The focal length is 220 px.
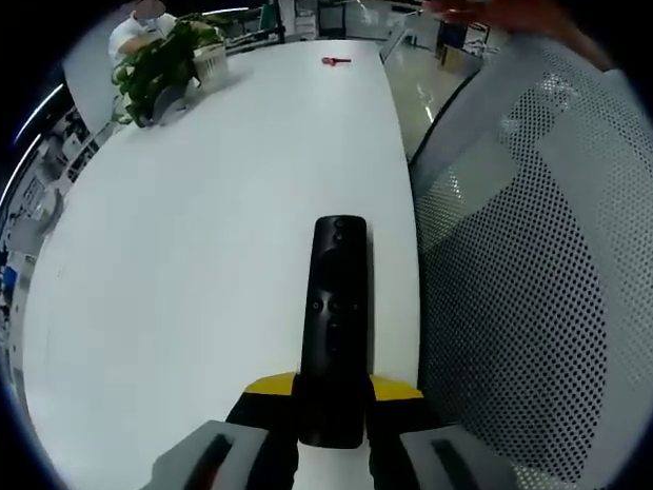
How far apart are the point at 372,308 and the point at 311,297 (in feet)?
0.138

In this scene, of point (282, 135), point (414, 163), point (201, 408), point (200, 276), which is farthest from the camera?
point (282, 135)

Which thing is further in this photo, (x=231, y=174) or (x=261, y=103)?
(x=261, y=103)

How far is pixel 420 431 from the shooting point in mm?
48

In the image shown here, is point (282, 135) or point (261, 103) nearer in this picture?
point (282, 135)

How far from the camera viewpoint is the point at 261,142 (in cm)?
24.9

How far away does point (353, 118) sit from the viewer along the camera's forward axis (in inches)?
10.57

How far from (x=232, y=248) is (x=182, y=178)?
0.493 feet

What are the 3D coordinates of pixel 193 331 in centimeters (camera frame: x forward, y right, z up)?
(13.6, -10.1, -6.2)

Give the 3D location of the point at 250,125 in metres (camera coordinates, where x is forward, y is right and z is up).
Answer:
(0.279, -0.112, 0.176)

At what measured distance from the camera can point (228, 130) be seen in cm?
28.2

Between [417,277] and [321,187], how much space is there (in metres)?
0.114

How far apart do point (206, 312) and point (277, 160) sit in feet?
0.543

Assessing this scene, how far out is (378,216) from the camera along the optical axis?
0.178 m

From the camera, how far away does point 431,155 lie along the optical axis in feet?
0.633

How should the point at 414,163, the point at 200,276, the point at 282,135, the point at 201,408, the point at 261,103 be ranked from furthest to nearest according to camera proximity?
the point at 261,103 > the point at 282,135 > the point at 414,163 > the point at 200,276 > the point at 201,408

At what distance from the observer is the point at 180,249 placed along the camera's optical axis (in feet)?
0.576

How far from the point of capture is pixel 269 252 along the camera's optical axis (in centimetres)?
16.7

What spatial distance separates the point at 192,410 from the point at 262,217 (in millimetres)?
167

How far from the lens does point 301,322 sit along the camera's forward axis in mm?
138

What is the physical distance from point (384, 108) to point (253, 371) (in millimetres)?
364

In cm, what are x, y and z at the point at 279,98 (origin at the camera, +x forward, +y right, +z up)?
(33.0, -8.5, 26.3)
